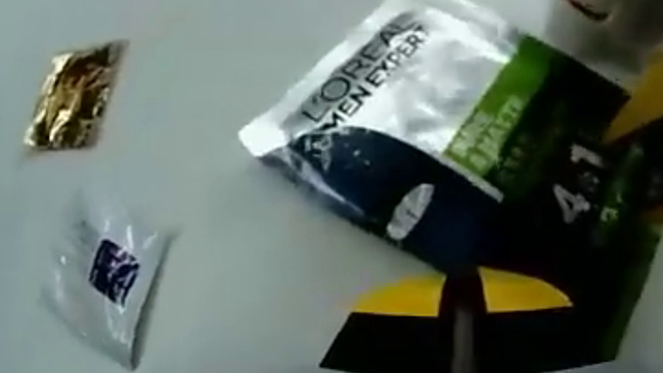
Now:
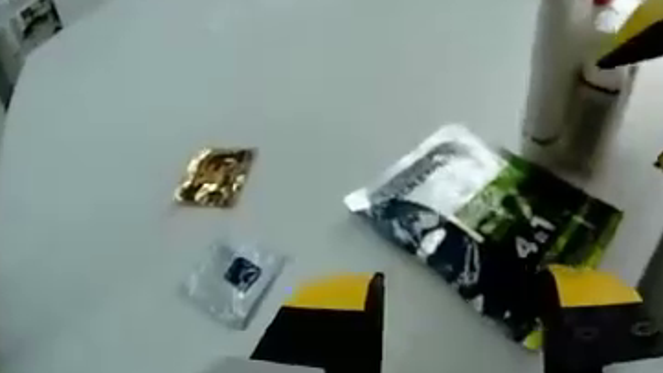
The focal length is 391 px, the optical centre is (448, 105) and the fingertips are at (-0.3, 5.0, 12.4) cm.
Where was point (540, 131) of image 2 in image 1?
out of view
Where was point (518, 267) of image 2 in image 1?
[561, 237]
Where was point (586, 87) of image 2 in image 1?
out of view
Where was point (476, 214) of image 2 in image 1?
[482, 147]
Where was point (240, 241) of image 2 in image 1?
[104, 210]
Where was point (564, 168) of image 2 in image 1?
[608, 57]
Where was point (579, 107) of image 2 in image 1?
out of view
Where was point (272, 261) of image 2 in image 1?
[152, 244]
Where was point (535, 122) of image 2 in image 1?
out of view
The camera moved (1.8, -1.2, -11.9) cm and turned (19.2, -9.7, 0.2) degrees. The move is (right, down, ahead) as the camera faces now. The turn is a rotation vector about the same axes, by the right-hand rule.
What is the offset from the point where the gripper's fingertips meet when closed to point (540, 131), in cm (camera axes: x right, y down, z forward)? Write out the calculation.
Match in image 1: out of view, so can't triangulate
Depth: about 25.6 cm
Right of the camera = (x - centre x) * depth / focal length = (540 - 448) * 25.6 / 391 = 6.0 cm
Down from the camera = (y - centre y) * depth / focal length = (131 - 105) * 25.6 / 391 = 1.7 cm
Offset = (right, down, depth) - fingertips = (6.0, 1.7, 25.6) - (-0.3, 5.0, 12.4) = (6.3, -3.3, 13.2) cm
Would closing now pinch that exact spot? no
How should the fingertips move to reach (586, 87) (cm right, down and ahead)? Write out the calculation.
Match in image 1: out of view, so can't triangulate
Depth: about 23.1 cm
Right of the camera: about 8.5 cm
Down from the camera: about -1.2 cm
Offset = (right, down, depth) - fingertips = (8.5, -1.2, 23.1) - (-0.3, 5.0, 12.4) = (8.8, -6.2, 10.7) cm
Would closing now pinch that exact spot? no
